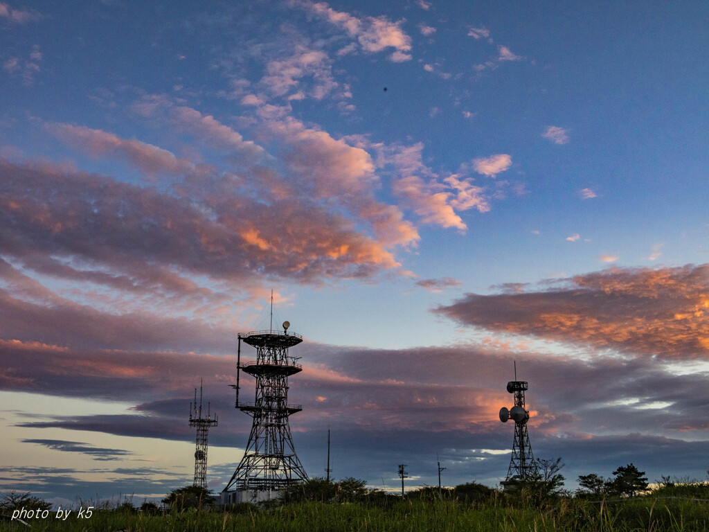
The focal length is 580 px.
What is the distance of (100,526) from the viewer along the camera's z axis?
49.9 feet

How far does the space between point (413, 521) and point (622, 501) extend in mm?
9873

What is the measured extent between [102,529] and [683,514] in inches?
625

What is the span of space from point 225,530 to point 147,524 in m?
2.42

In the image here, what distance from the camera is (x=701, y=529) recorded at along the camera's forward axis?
49.3 ft

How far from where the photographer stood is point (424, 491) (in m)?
21.3

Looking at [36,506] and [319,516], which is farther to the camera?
[36,506]

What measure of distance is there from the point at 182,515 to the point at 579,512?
1141 centimetres

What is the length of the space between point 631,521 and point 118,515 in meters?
14.5

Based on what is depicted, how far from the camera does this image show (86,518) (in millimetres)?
15648

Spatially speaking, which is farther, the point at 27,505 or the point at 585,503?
the point at 27,505

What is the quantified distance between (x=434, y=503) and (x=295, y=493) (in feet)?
77.4

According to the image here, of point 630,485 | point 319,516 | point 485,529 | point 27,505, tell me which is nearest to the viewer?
point 485,529

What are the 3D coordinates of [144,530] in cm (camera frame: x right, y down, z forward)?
(-483, 609, 1336)

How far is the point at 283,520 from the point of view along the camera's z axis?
1480 cm

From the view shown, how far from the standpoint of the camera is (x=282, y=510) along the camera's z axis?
16.6m

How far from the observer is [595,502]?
1873 centimetres

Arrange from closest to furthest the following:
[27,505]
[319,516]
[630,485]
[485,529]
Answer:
[485,529], [319,516], [27,505], [630,485]

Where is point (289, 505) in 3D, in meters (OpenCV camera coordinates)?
(-2.14, 7.83, 19.02)

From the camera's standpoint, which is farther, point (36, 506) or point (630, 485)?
point (630, 485)

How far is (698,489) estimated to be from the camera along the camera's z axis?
2394 cm

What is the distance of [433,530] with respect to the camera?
43.3 feet

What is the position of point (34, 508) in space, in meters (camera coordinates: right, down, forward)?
(-10.32, 7.82, 18.73)
